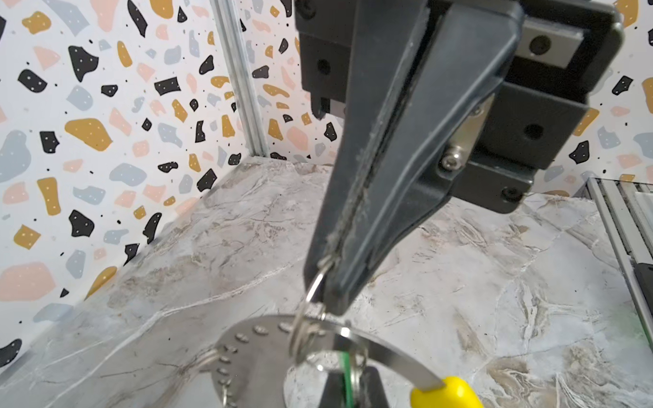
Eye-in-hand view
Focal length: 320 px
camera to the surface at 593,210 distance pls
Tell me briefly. The surface at 593,210 sits 51.9 cm from the camera.
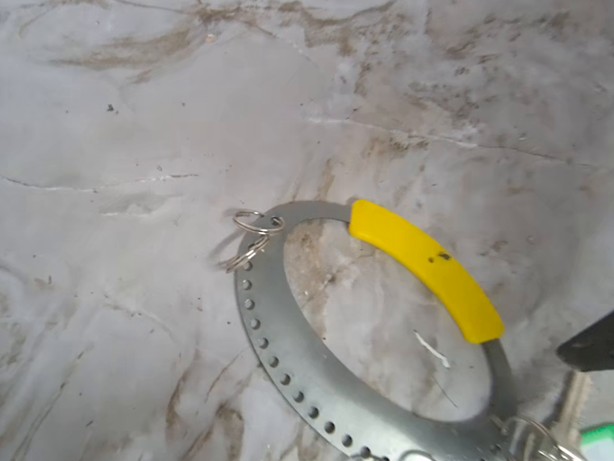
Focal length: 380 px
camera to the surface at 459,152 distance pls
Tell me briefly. The surface at 459,152 sits 21.3 cm from the camera.
